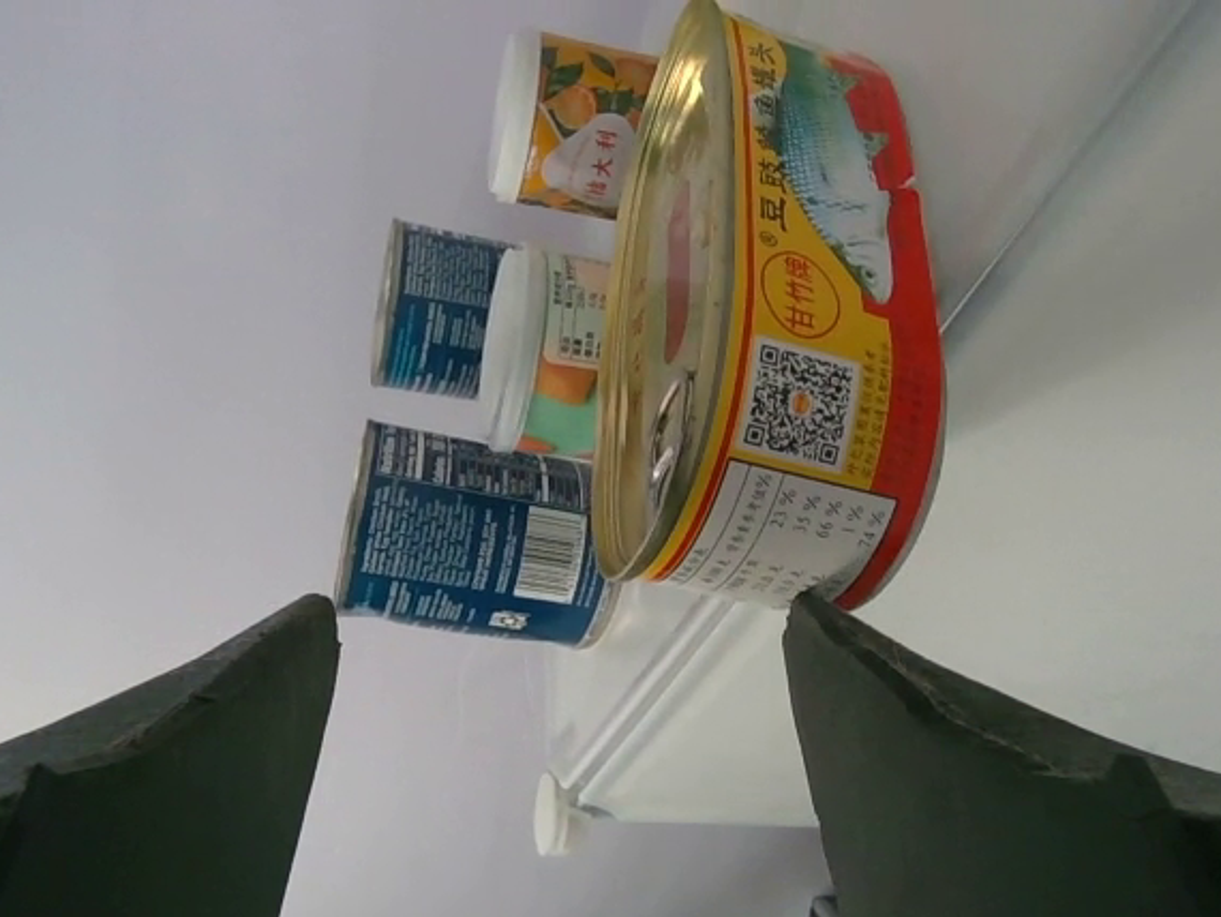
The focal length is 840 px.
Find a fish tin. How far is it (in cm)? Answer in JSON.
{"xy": [770, 427], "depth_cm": 12.8}
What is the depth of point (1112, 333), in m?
0.149
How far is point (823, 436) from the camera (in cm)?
12.8
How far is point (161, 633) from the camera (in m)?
0.558
